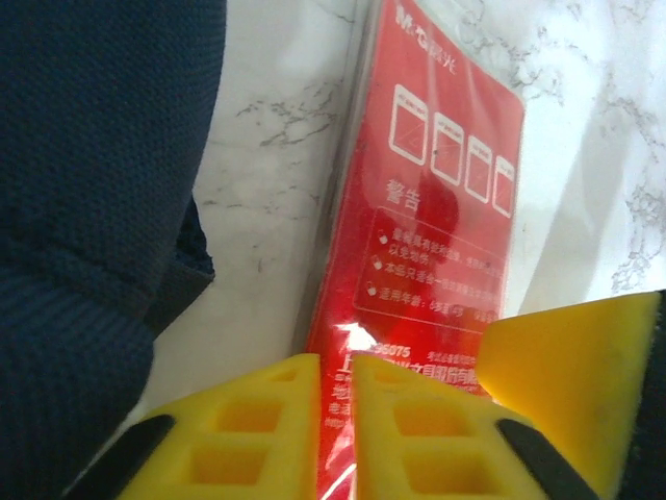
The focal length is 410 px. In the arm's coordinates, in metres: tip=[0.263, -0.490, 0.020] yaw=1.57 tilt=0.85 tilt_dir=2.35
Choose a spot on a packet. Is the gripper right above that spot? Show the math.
Packet: at (437, 208)
Where the gripper would land: (330, 373)
Gap right in the image ≈ 0.036 m
Gap up in the image ≈ 0.042 m
Image right, in the arm's axes = (cos(yaw), sin(yaw)) = (cos(1.57), sin(1.57)) = (0.001, 1.000)
Image up, in the arm's axes = (-sin(yaw), cos(yaw)) = (-1.000, 0.001)
Move = gap right × image right + gap up × image up = 0.036 × (0.001, 1.000) + 0.042 × (-1.000, 0.001) = (-0.042, 0.036) m
New position = tip + move = (0.263, -0.490) + (-0.042, 0.036) = (0.221, -0.454) m
Length of the move = √((-0.042)² + 0.036²) = 0.055 m
Lined up (within 0.02 m)? 0.055 ≥ 0.02, so no
